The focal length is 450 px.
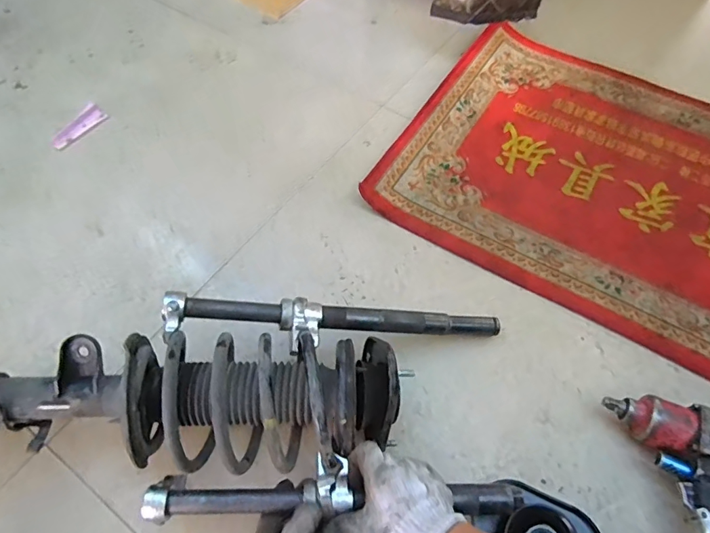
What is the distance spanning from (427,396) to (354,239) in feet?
0.930

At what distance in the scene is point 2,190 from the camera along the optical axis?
0.824 m

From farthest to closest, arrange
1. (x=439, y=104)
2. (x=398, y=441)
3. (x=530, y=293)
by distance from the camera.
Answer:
(x=439, y=104) → (x=530, y=293) → (x=398, y=441)

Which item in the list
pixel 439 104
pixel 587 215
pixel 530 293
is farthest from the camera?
pixel 439 104

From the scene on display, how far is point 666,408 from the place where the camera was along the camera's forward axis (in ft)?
1.827

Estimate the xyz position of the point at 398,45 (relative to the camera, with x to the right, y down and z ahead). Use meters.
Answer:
(0.102, -0.524, 1.077)

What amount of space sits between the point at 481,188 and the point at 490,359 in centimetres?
32.4

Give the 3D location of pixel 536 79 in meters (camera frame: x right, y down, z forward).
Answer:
(0.389, -0.401, 0.972)

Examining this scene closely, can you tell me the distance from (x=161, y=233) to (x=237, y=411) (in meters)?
0.384

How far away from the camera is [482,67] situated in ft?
3.170

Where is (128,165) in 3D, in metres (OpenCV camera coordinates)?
(-0.422, -0.187, 0.844)

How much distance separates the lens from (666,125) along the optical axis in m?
0.904

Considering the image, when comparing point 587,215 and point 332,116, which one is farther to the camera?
point 332,116

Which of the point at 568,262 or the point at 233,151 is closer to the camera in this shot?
the point at 568,262

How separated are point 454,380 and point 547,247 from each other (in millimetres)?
283

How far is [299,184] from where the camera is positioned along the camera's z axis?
833mm

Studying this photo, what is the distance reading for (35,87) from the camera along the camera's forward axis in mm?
977

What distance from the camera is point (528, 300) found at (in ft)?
2.285

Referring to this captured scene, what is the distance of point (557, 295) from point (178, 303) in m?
0.550

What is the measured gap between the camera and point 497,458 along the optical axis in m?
0.586

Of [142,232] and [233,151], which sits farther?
[233,151]

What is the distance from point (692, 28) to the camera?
117.4 cm

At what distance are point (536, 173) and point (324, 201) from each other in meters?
0.394
